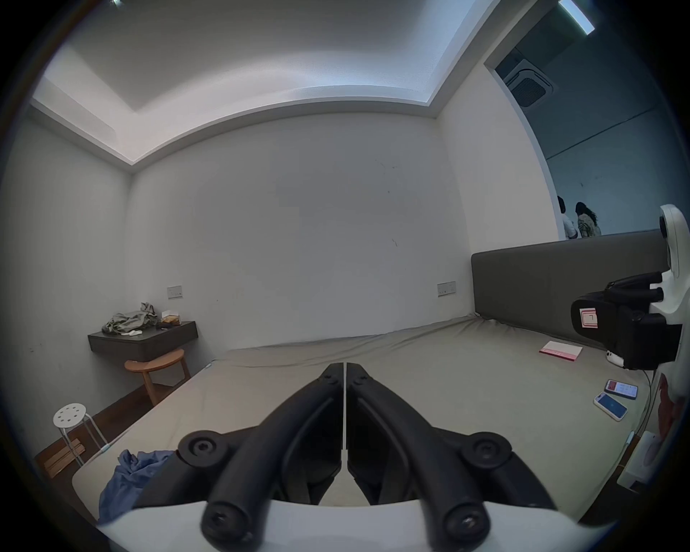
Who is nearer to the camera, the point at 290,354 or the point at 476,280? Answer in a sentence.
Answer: Checking the point at 290,354 against the point at 476,280, the one with less depth is the point at 290,354.
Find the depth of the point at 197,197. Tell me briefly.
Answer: The depth at the point at 197,197 is 1.32 m.
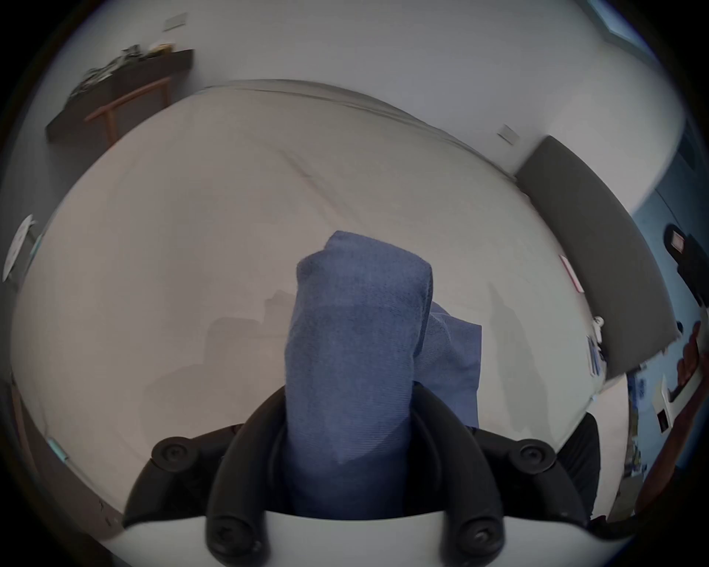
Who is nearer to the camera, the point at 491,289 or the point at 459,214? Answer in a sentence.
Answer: Checking the point at 491,289 against the point at 459,214, the one with less depth is the point at 491,289.
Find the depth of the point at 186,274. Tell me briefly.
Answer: The depth at the point at 186,274 is 0.17 m.
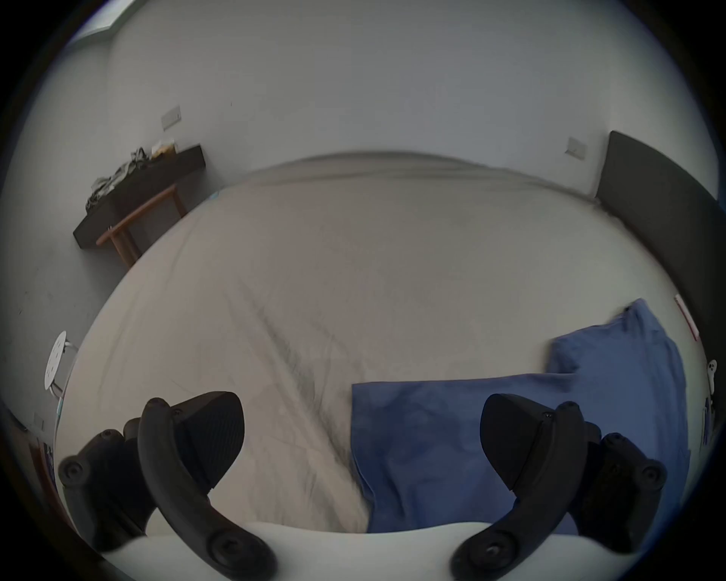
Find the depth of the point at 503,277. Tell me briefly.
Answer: The depth at the point at 503,277 is 0.25 m.
